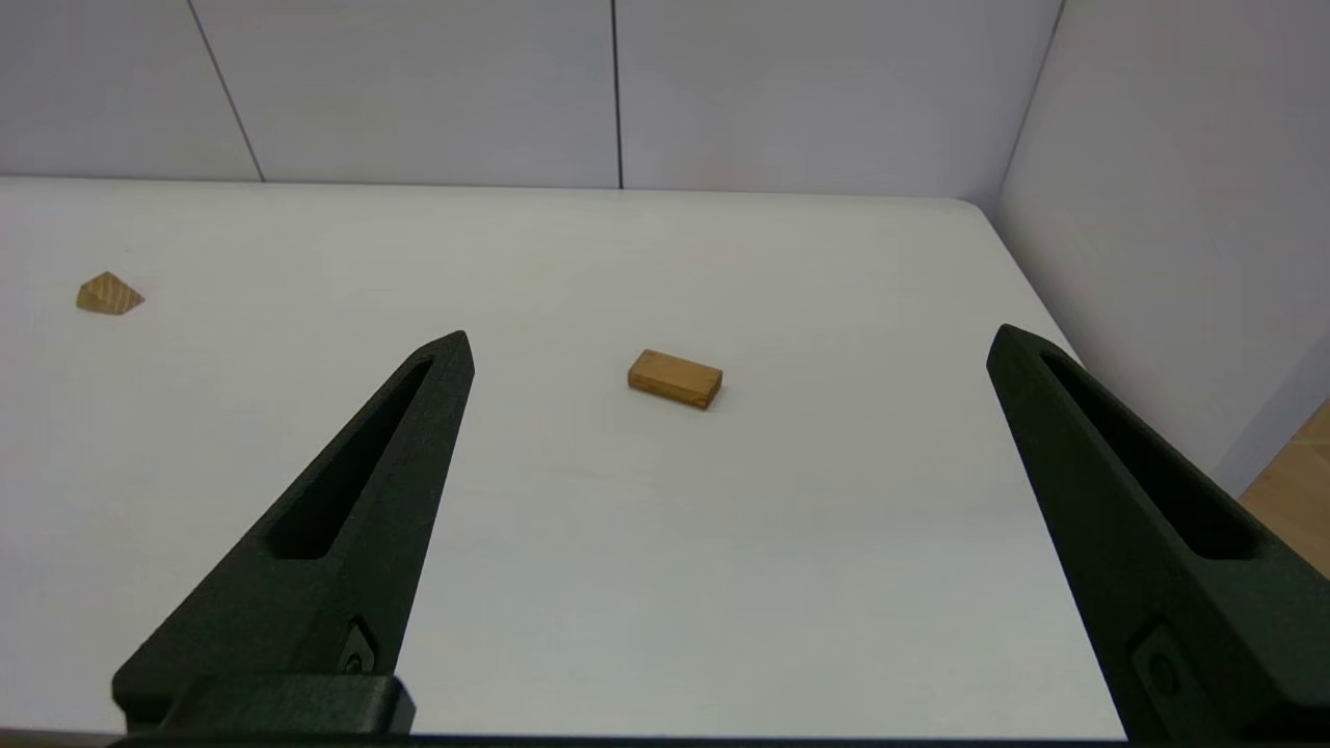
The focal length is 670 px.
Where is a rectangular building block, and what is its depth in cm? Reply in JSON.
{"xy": [673, 379], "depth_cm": 44.6}
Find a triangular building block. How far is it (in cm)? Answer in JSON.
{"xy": [110, 294], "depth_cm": 54.5}
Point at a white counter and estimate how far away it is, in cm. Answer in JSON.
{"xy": [644, 582], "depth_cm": 34.4}
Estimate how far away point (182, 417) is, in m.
0.45
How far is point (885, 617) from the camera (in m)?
0.33
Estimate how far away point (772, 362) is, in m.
0.48
